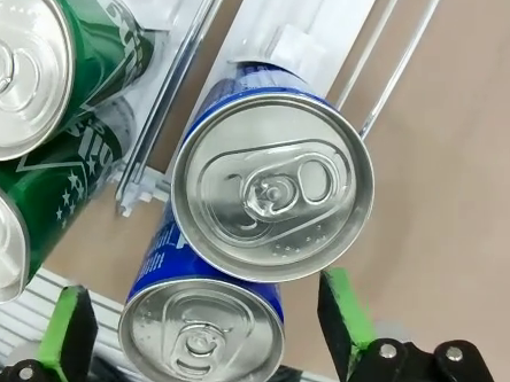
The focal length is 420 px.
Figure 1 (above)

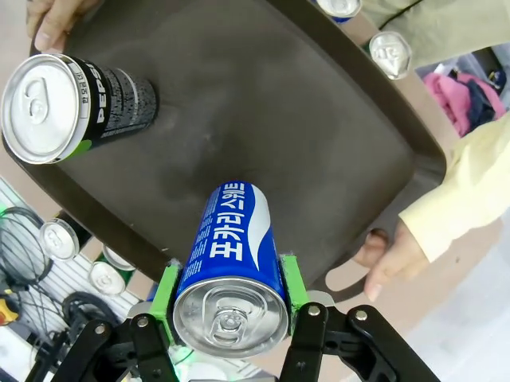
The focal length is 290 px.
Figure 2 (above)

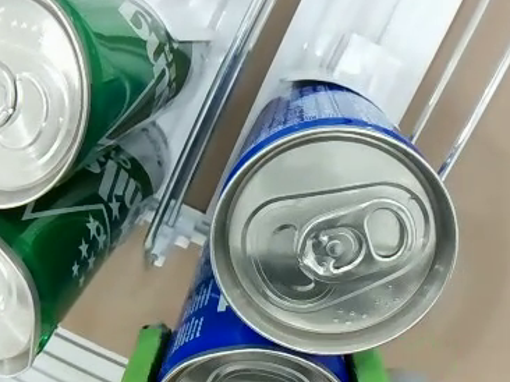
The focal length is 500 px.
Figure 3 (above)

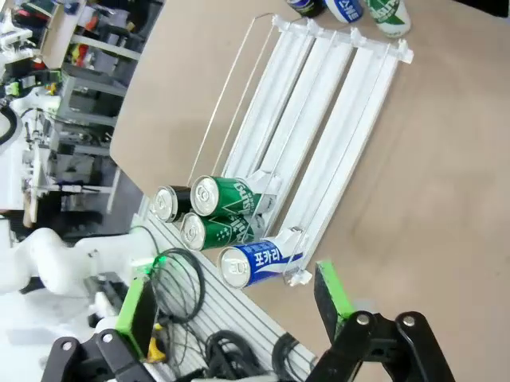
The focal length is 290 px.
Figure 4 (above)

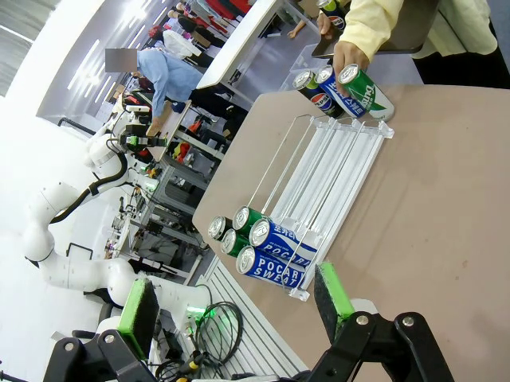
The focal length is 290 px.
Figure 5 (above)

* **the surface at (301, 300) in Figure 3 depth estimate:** 10.6 centimeters.
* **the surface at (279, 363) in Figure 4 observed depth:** 60.7 centimeters.
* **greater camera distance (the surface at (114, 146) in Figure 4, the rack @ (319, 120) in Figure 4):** The surface at (114, 146) in Figure 4.
